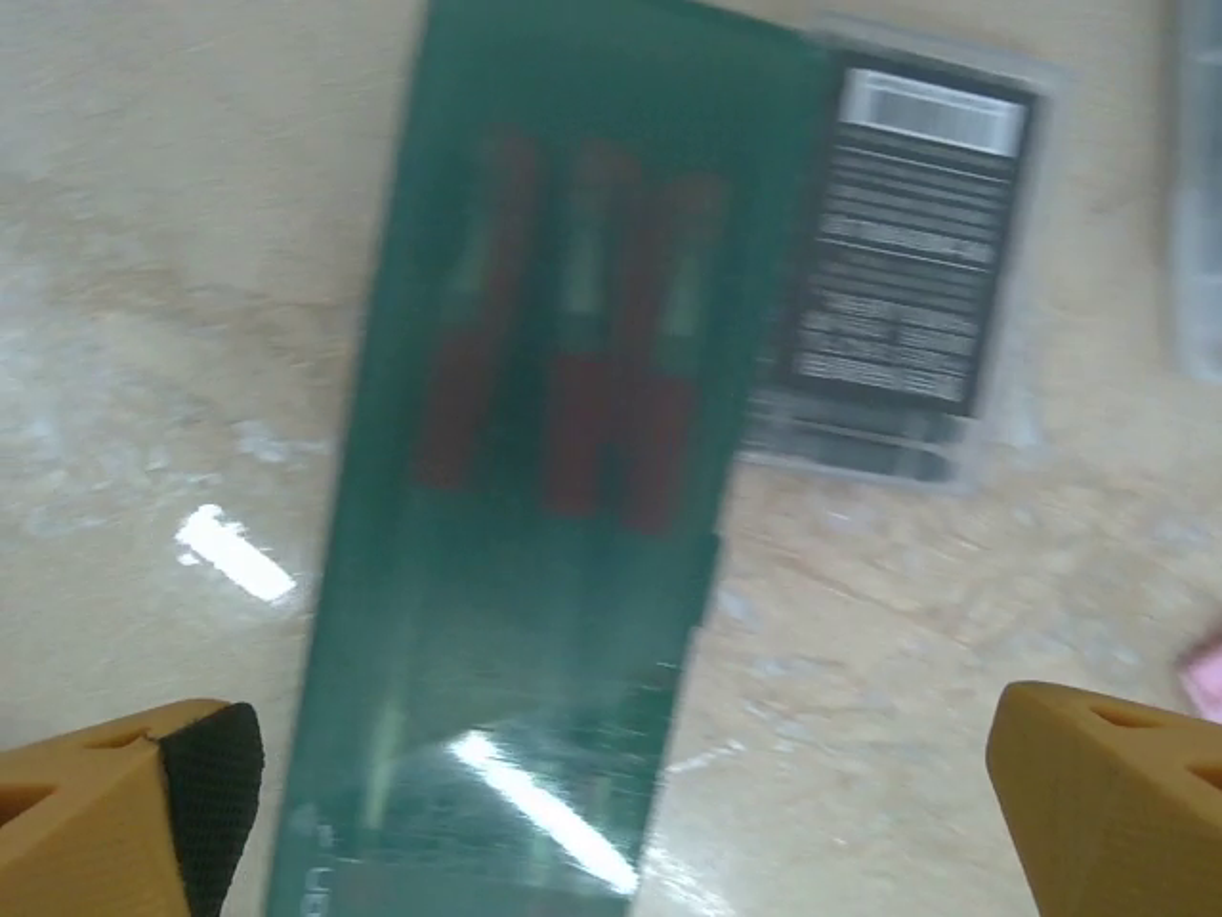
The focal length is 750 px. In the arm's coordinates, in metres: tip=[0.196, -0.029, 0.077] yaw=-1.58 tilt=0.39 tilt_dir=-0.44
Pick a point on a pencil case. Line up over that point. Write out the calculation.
Pencil case: pixel (556, 478)
Where the gripper would land: (578, 625)
Offset right in the image ~ -0.003 m
Offset up in the image ~ 0.027 m
Image right, in the arm's axes = (cos(yaw), sin(yaw)) = (cos(-1.58), sin(-1.58)) = (-0.009, -1.000)
Image up, in the arm's axes = (-sin(yaw), cos(yaw)) = (1.000, -0.009)
Move = offset right * image right + offset up * image up = -0.003 * (-0.009, -1.000) + 0.027 * (1.000, -0.009) = (0.027, 0.003) m
Target = tip + move = (0.196, -0.029) + (0.027, 0.003) = (0.223, -0.026) m
Distance to move = sqrt(0.027**2 + 0.003**2) = 0.027 m
Lined up before the move (within 0.02 m)? 0.027 >= 0.02, so no
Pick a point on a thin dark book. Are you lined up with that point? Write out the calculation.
Thin dark book: pixel (900, 325)
Where the gripper would land: (578, 625)
Offset right in the image ~ 0.072 m
Offset up in the image ~ 0.056 m
Image right, in the arm's axes = (cos(yaw), sin(yaw)) = (cos(-1.58), sin(-1.58)) = (-0.009, -1.000)
Image up, in the arm's axes = (-sin(yaw), cos(yaw)) = (1.000, -0.009)
Move = offset right * image right + offset up * image up = 0.072 * (-0.009, -1.000) + 0.056 * (1.000, -0.009) = (0.055, -0.073) m
Target = tip + move = (0.196, -0.029) + (0.055, -0.073) = (0.251, -0.102) m
Distance to move = sqrt(0.055**2 + (-0.073)**2) = 0.091 m
Lined up (within 0.02 m)? 0.091 >= 0.02, so no
